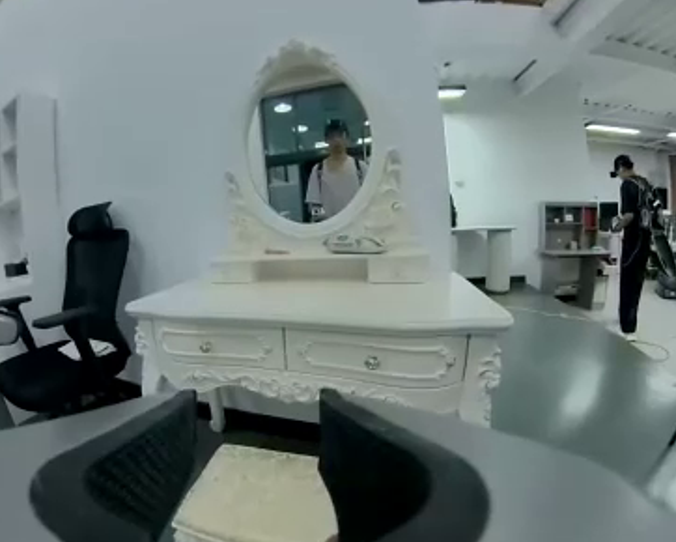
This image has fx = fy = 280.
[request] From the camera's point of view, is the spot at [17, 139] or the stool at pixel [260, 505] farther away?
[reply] My answer is the spot at [17, 139].
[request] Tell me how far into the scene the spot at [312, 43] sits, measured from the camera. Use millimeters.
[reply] 821 millimeters.
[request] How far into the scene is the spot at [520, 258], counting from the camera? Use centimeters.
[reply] 351.6 centimeters, roughly.
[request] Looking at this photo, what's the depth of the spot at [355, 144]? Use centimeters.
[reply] 91.3 centimeters, roughly.
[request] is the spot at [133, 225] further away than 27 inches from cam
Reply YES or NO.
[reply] YES
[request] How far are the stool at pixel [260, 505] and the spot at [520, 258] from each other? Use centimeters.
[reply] I'd say 396.9 centimeters.
